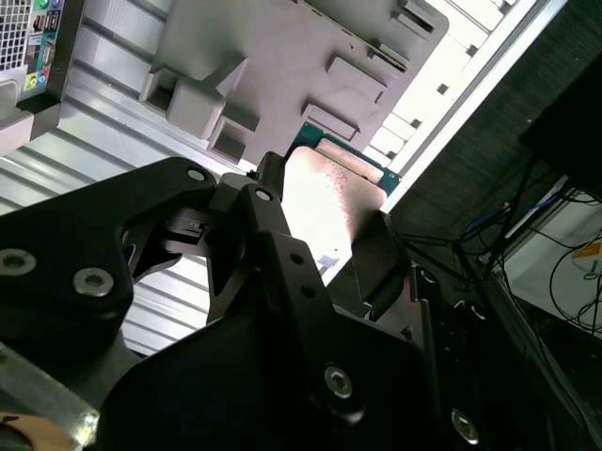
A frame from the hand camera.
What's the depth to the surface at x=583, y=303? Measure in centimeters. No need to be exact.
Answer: 144 cm
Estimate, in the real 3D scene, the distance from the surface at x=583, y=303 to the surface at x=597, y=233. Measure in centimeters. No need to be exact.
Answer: 35 cm
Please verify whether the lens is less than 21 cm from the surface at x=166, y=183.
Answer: yes
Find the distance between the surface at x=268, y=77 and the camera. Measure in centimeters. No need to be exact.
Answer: 35 cm
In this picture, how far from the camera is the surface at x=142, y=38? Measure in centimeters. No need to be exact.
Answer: 34 cm
